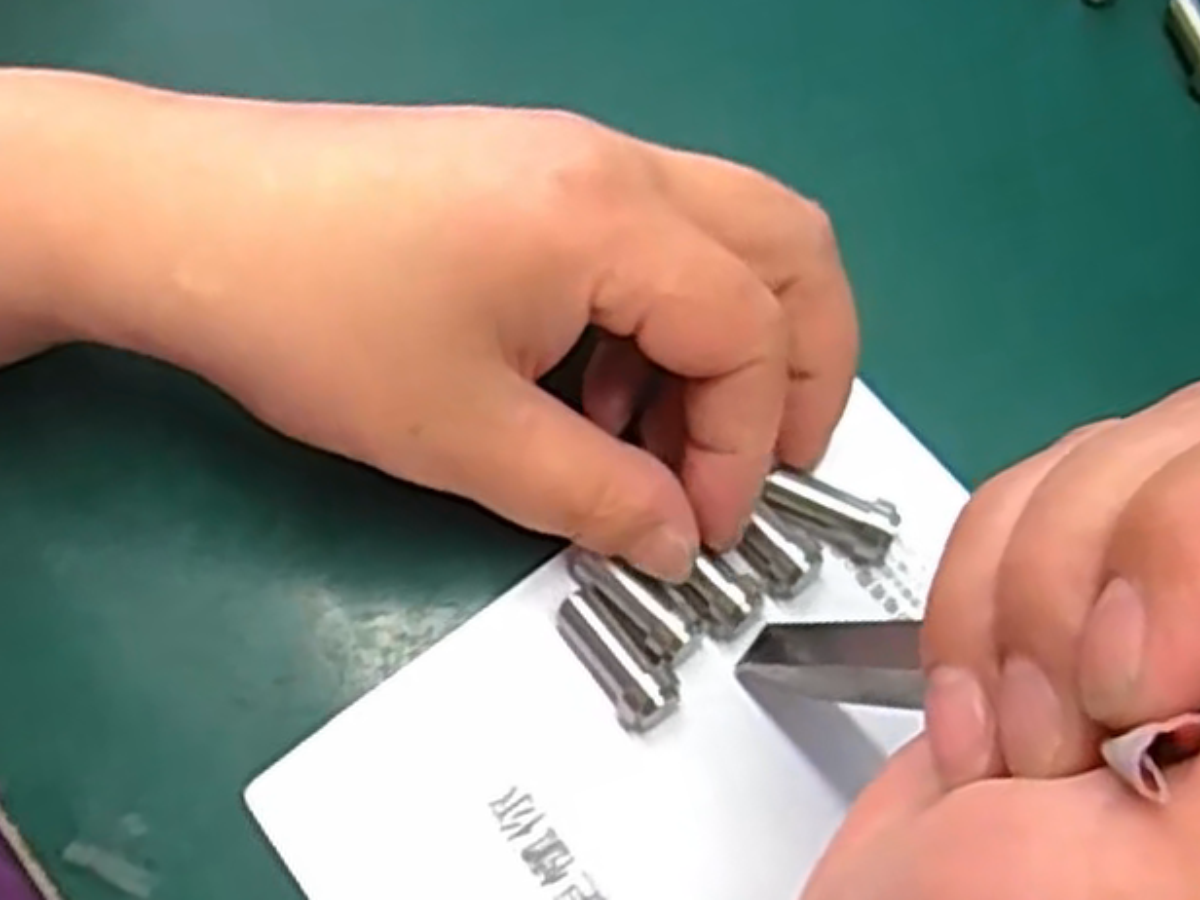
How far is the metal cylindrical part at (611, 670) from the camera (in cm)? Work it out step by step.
Opposite edges: (571, 592), (660, 723)
Physical span ≈ 2.9 cm
Span in pixels = √((660 - 571)² + (723 - 592)²) = 158 px
Focal length ≈ 1370 px
Depth = focal length · physical span / span in pixels = 1370 · 2.9 / 158 = 25.1 cm
